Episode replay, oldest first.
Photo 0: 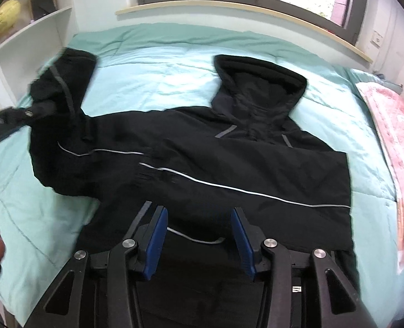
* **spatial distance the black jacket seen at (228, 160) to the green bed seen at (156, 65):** 0.442 meters
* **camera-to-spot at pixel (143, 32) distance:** 0.599 meters
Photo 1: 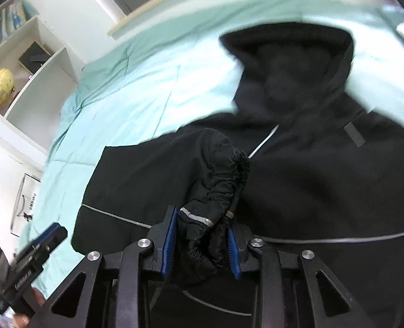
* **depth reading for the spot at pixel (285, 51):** 0.235 meters
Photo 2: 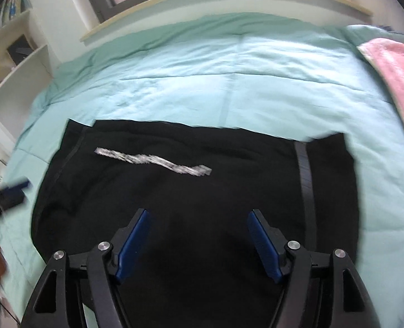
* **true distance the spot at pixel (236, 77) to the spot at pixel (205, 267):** 0.379 meters
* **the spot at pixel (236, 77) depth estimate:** 0.359 meters
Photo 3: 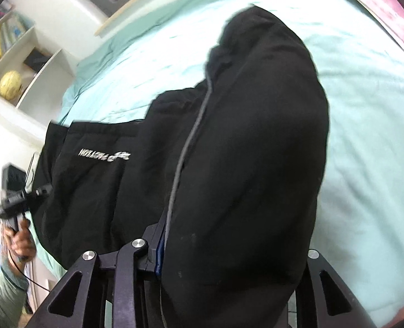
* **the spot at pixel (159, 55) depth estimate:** 0.470 meters
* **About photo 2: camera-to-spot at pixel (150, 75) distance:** 0.442 meters
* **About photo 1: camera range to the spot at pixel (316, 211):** 0.155 meters
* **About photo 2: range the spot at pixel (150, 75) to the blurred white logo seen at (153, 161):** 0.366 meters
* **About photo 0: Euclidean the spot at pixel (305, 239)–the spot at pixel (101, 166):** 0.389 meters
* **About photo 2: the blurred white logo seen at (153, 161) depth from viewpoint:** 0.199 meters
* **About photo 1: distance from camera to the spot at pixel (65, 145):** 0.557 meters
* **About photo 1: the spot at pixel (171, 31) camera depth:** 0.511 meters
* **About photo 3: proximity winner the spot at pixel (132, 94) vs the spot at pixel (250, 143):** the spot at pixel (250, 143)
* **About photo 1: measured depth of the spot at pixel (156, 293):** 0.168 meters
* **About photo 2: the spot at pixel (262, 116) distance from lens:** 0.287 meters
